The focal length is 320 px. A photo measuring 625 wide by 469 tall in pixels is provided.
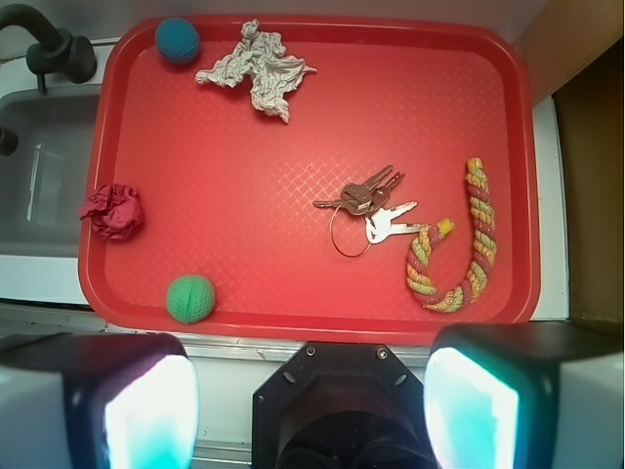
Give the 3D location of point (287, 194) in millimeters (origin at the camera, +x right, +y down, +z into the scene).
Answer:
(-9, -41, 298)

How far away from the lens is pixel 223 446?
28.0 centimetres

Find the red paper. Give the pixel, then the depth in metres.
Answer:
[111, 212], 0.272 metres

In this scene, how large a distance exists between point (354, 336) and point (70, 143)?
1.118 feet

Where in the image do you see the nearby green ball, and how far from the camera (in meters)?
(188, 298), 0.265 meters

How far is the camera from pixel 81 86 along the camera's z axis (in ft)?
1.060

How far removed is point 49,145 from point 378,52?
0.352 m

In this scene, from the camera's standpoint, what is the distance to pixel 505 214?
289 millimetres

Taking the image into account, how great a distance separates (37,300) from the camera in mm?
306

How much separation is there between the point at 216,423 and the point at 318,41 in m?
0.373

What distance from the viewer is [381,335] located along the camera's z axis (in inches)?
10.66

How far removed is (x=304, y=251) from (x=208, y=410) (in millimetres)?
167

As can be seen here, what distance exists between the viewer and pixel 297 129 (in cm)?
30.3

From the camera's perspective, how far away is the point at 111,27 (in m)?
0.315

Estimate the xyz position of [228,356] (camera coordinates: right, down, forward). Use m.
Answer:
(-0.062, 0.105, 0.287)

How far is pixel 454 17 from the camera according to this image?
0.951 ft
